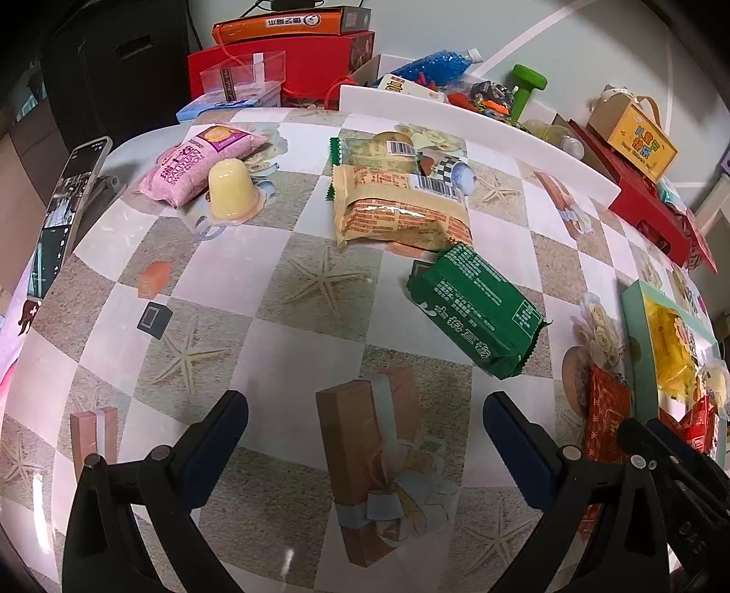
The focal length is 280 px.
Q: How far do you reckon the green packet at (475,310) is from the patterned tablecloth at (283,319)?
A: About 0.099 m
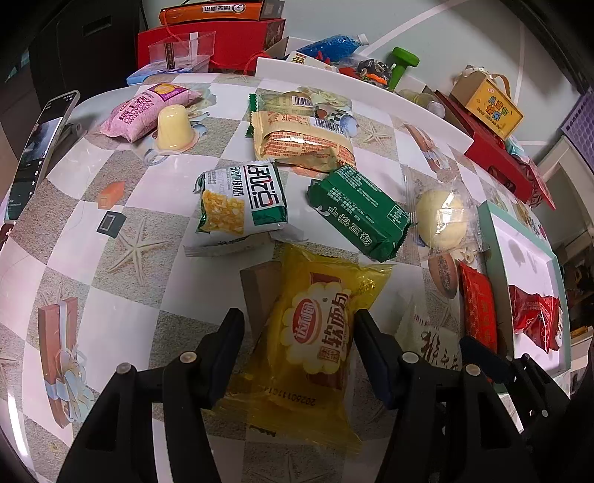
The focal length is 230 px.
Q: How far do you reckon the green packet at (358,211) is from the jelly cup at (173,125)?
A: About 0.169 m
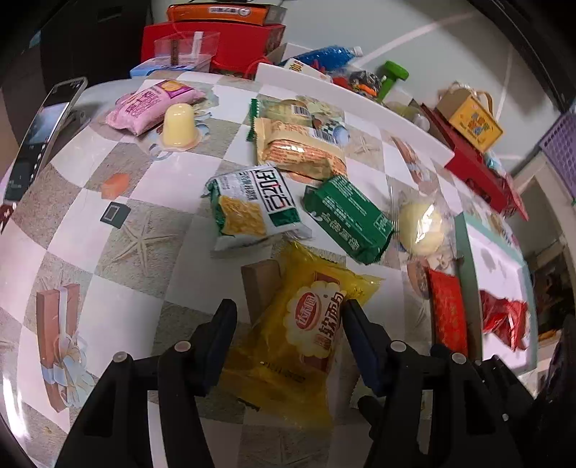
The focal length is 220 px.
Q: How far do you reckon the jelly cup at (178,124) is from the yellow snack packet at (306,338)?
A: About 0.195 m
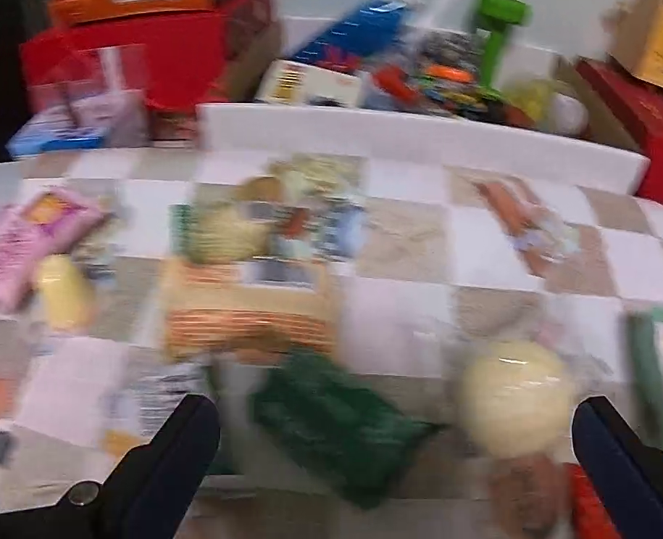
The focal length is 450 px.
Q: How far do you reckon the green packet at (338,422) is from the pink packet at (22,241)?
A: About 0.230 m
